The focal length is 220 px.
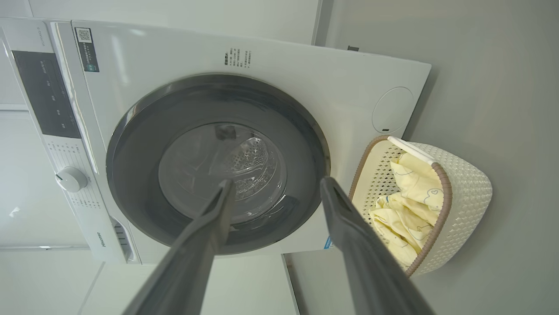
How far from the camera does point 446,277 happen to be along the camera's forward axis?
0.441 m

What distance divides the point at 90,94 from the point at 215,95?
0.208 meters

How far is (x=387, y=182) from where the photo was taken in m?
0.535

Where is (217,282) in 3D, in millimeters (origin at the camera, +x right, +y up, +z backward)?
(-328, -690, -1164)

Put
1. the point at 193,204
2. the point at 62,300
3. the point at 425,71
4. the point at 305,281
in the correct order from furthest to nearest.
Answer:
the point at 305,281 > the point at 62,300 > the point at 193,204 > the point at 425,71

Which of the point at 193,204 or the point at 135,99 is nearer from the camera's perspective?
the point at 135,99

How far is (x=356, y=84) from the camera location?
43.5cm

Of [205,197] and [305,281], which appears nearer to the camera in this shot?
[205,197]

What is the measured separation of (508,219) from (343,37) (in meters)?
0.807

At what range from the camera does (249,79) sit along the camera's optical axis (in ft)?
1.195

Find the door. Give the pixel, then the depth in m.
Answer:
(130,175), 0.423 m

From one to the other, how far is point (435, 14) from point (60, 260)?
172.8 cm

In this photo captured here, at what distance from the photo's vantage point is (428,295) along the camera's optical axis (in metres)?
0.482

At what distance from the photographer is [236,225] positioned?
1.866ft

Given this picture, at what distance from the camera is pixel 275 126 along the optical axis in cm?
42.7

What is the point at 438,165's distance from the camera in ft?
1.100

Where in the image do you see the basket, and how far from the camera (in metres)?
[467, 197], 0.324 metres

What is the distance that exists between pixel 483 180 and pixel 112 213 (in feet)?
2.430

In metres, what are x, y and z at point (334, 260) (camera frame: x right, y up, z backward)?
(0.240, -0.445, -0.918)
